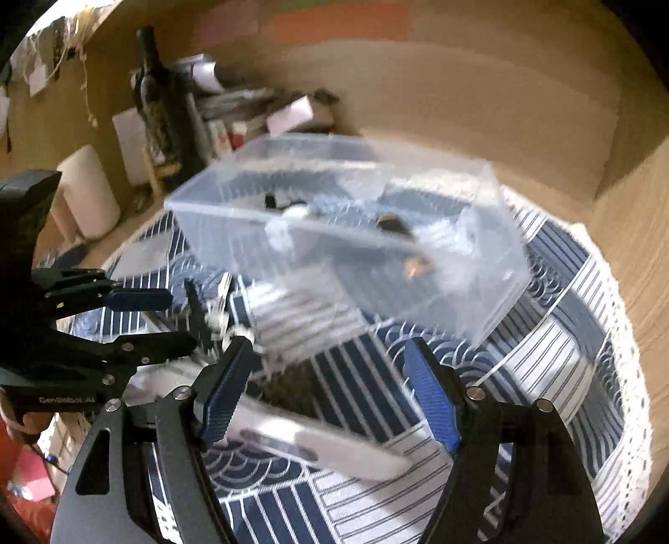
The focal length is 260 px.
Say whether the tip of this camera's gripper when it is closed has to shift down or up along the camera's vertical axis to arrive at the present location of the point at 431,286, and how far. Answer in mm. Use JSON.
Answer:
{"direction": "up", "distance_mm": 31}

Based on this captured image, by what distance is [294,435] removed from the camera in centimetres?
11.0

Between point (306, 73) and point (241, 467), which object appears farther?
point (306, 73)

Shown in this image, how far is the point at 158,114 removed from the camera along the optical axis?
0.756ft

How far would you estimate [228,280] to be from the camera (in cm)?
20.9

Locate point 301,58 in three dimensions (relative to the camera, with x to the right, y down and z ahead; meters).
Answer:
(-0.041, -0.327, 0.281)

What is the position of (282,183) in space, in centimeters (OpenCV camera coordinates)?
(-6.0, -12.1, 31.8)

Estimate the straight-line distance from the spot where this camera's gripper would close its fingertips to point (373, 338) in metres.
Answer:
0.048

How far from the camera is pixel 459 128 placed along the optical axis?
275 mm

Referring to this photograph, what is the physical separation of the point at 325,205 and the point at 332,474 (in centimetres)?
25.2

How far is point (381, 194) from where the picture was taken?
0.290 meters

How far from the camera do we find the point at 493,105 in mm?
227

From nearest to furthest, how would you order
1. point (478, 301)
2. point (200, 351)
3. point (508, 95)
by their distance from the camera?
point (478, 301) < point (200, 351) < point (508, 95)

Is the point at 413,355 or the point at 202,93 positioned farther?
the point at 202,93

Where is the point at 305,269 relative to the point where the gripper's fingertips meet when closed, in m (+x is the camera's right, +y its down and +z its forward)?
(-0.017, -0.041, 0.040)

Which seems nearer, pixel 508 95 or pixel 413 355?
pixel 413 355

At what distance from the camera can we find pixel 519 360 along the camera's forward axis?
0.469 ft

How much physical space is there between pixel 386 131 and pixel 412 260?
11.33 inches

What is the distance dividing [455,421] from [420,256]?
82 mm

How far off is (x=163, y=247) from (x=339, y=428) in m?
0.257

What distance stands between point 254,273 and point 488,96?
1.147 ft

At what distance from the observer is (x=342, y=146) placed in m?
0.254

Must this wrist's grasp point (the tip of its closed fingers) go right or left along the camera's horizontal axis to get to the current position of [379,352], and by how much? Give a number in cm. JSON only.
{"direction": "right", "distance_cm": 3.1}

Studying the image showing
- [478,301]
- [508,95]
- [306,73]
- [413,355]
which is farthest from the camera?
[306,73]

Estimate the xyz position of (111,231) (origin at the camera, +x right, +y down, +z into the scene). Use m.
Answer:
(-0.361, -0.076, 0.310)

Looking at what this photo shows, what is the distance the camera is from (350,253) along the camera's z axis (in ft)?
0.465

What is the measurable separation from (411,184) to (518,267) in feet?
0.735
